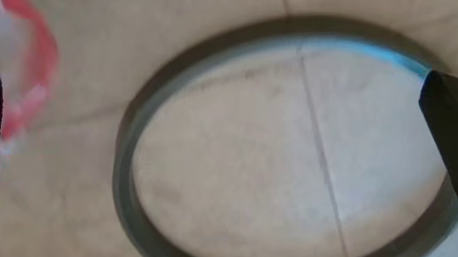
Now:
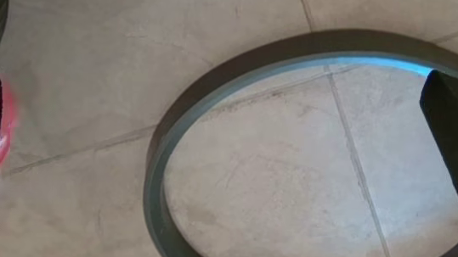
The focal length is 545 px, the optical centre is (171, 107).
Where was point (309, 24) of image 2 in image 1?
[285, 7]
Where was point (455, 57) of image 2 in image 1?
[418, 46]
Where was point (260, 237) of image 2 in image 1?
[223, 219]
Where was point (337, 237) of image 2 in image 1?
[297, 220]
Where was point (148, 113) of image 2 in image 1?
[122, 88]
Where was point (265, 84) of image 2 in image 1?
[239, 64]
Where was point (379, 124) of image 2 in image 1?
[344, 108]
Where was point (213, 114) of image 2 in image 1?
[187, 93]
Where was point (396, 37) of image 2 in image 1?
[365, 24]
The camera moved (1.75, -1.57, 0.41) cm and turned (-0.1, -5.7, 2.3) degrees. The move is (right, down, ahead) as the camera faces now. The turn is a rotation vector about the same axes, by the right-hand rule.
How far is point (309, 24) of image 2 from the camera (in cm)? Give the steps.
Same point in image 1: (285, 7)
Lens distortion: small
Corrected for the turn = (285, 7) rotated by (0.1, 5.7, -2.3) degrees = (339, -2)
Shift in x = 339 - 309 = 30 px
Pixels from centre = 339 - 171 = 168 px
Depth = (focal length · move right - pixels from centre · move ahead) / shift = (545 · 1.75 - 168 · 0.41) / 30 = (953.75 - 68.88) / 30 = 884.87 / 30 = 29.5 cm
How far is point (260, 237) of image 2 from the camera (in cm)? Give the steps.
Same point in image 1: (223, 219)
Lens distortion: small
Corrected for the turn = (223, 219) rotated by (0.1, 5.7, -2.3) degrees = (283, 216)
Shift in x = 283 - 260 = 23 px
Pixels from centre = 283 - 171 = 112 px
Depth = (focal length · move right - pixels from centre · move ahead) / shift = (545 · 1.75 - 112 · 0.41) / 23 = (953.75 - 45.92) / 23 = 907.83 / 23 = 39.5 cm
